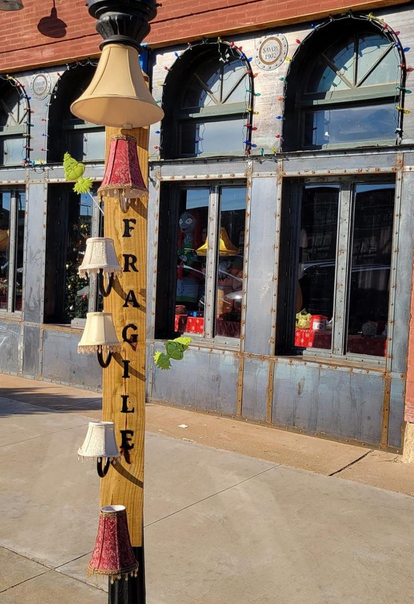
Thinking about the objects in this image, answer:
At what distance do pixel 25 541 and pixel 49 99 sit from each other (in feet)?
21.3

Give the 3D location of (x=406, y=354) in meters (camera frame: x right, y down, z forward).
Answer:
(1.86, 0.49, 6.62)

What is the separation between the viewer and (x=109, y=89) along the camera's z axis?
236cm

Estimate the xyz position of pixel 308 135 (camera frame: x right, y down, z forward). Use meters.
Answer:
(1.09, -1.80, 7.54)

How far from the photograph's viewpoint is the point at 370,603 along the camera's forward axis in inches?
155

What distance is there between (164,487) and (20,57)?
6.62 m

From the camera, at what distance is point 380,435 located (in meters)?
6.81

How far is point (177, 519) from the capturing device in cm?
501

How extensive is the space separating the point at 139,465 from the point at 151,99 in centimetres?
132

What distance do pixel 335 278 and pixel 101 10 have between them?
5.09 metres

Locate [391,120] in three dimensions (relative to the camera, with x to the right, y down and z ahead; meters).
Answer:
(1.82, -1.80, 6.93)

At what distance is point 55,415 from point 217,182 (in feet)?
10.4

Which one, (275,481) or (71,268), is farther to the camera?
(71,268)

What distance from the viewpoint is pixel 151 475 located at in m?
5.90

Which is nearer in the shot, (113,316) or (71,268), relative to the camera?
(113,316)

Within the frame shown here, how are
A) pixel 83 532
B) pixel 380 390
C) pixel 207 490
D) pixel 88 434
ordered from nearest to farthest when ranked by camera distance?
pixel 88 434, pixel 83 532, pixel 207 490, pixel 380 390

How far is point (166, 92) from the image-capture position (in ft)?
27.1

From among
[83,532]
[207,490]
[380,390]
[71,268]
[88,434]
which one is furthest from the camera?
[71,268]

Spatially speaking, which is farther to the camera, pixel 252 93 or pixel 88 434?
pixel 252 93

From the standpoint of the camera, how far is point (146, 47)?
8.25 metres

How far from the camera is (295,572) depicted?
4.25m

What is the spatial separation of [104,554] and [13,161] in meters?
8.63

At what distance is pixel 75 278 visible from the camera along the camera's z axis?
31.5 feet
